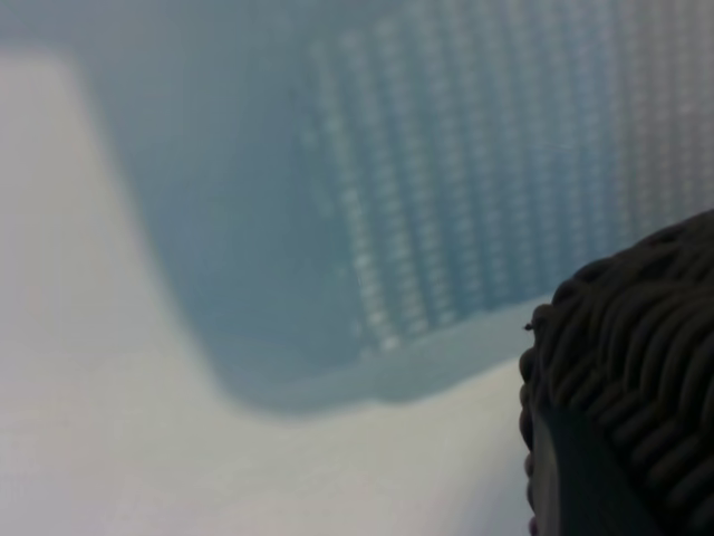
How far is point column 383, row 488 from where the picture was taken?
10.6 in.
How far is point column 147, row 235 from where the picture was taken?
7.5 in.
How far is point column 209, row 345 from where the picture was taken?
8.4 in.
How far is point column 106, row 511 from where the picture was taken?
8.8 in.
